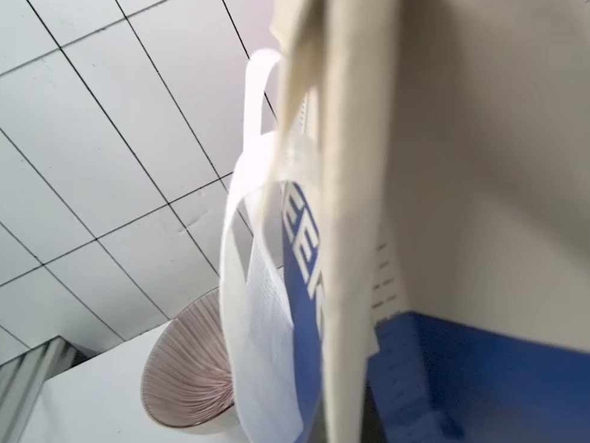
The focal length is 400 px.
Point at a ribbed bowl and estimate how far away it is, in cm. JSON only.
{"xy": [186, 380], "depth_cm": 32.6}
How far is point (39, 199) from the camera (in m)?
0.396
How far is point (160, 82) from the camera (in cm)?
38.1
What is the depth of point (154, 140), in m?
0.402
